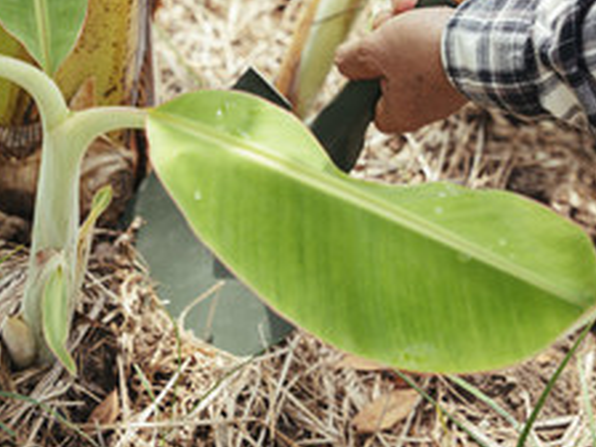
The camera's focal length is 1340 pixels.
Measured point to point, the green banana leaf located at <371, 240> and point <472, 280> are 5.8 cm apart.
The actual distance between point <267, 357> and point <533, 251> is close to 35.9 cm.
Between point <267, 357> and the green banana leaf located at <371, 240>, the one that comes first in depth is the green banana leaf located at <371, 240>.
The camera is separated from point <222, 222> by 73.9 cm.
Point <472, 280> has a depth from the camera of 73.1 cm.
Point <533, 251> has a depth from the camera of 72.9 cm.
